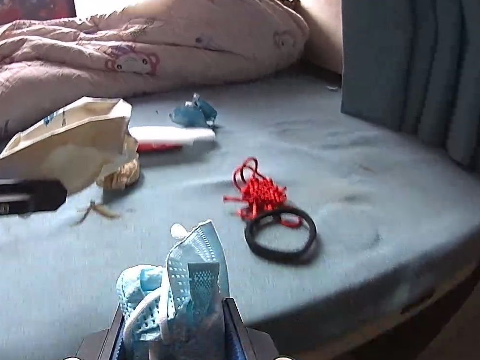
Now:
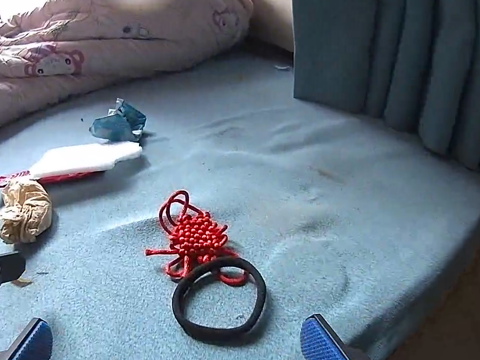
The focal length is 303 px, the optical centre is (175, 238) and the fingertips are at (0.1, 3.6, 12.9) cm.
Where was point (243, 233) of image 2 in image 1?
[298, 197]
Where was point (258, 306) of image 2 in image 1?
[310, 240]
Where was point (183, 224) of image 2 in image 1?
[252, 183]
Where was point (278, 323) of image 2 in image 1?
[324, 255]
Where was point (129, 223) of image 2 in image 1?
[207, 182]
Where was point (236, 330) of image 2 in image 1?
[293, 254]
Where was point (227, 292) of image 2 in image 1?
[286, 231]
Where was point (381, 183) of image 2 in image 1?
[412, 179]
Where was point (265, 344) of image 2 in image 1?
[315, 268]
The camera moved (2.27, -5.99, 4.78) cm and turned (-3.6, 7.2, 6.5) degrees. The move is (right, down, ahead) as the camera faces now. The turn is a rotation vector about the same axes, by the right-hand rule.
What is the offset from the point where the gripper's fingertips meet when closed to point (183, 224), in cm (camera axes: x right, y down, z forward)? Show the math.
Match in image 1: (252, 183)
Lens distortion: small
Without the rotation = (252, 183) rotated by (3.6, -7.2, -6.5) degrees = (206, 158)
Disparity in y = 158 - 224 = -66 px
Pixels from centre = 158 - 238 = -80 px
Depth = (focal length * move down - pixels from centre * move ahead) / disparity = (303 * (-5.99) - (-80) * 4.78) / (-66) = (-1814.97 - (-382.4)) / (-66) = -1432.57 / (-66) = 21.7 cm
Right of the camera = (x - centre x) * depth / focal length = (183 - 175) * 21.7 / 303 = 0.6 cm
Down from the camera = (y - centre y) * depth / focal length = (224 - 238) * 21.7 / 303 = -1.0 cm
Offset = (right, down, depth) - fingertips = (0.6, -1.0, 21.7) - (0.1, 3.6, 12.9) = (0.5, -4.6, 8.8) cm
Between the fingers? no
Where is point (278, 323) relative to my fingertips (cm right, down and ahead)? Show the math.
Match in image 1: (324, 255)
Lens distortion: noticeable, but triangulation still works here
Without the rotation = (324, 255) rotated by (3.6, -7.2, -6.5) degrees = (279, 222)
Disparity in y = 222 - 323 = -101 px
Pixels from centre = 222 - 238 = -16 px
Depth = (focal length * move down - pixels from centre * move ahead) / disparity = (303 * (-5.99) - (-16) * 4.78) / (-101) = (-1814.97 - (-76.48)) / (-101) = -1738.49 / (-101) = 17.2 cm
Right of the camera ~ 6.2 cm
Down from the camera ~ 5.1 cm
Offset = (right, down, depth) - fingertips = (6.2, 5.1, 17.2) - (0.1, 3.6, 12.9) = (6.1, 1.5, 4.3) cm
Between the fingers? no
